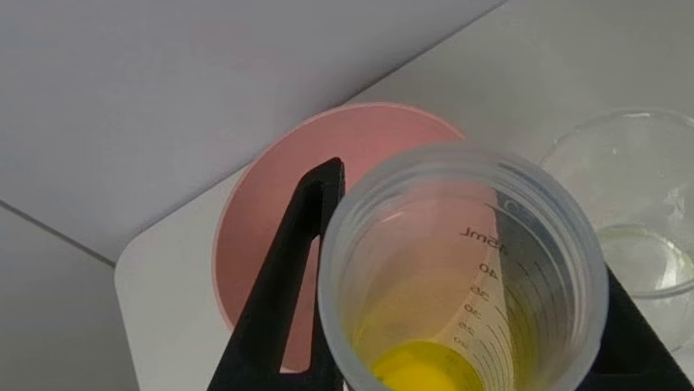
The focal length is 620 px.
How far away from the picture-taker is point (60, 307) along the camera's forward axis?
0.471 metres

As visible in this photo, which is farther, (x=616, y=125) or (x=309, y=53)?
(x=309, y=53)

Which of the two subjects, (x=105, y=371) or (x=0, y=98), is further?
(x=105, y=371)

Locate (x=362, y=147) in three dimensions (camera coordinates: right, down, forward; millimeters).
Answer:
(9, -28, 358)

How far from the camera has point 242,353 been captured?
80 millimetres

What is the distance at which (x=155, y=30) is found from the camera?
335mm

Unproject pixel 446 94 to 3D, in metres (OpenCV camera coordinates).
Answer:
(0.067, -0.068, 0.415)

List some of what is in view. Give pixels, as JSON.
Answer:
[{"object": "bowl", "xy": [268, 220]}, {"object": "yellow tube", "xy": [460, 295]}, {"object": "beaker", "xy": [648, 213]}]

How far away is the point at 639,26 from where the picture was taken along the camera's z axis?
0.386 metres

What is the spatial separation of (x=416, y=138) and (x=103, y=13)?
173 millimetres

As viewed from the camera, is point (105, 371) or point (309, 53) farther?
point (105, 371)

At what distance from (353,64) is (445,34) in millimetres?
71

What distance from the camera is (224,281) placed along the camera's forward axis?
320 millimetres

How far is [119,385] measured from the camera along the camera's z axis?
0.593 metres

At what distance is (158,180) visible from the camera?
1.376 feet

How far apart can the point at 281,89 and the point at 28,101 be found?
14.7 cm

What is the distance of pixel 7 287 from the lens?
0.429 meters

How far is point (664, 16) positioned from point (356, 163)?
216 millimetres
